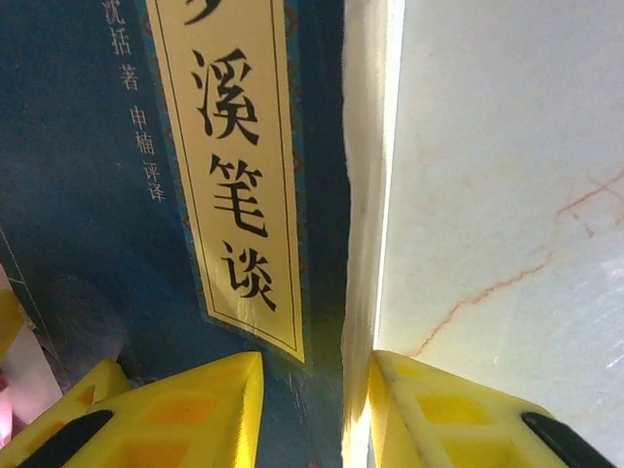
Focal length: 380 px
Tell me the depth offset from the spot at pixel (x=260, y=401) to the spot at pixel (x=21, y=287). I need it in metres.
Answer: Around 0.042m
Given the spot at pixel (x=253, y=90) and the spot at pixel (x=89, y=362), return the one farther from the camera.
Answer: The spot at pixel (x=89, y=362)
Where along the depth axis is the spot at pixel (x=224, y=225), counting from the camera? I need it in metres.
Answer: Around 0.083m
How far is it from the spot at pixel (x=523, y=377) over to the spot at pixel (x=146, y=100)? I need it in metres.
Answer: Around 0.101m
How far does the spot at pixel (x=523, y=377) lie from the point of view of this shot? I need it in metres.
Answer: Around 0.085m
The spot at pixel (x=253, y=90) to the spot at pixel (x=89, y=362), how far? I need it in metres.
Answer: Around 0.125m
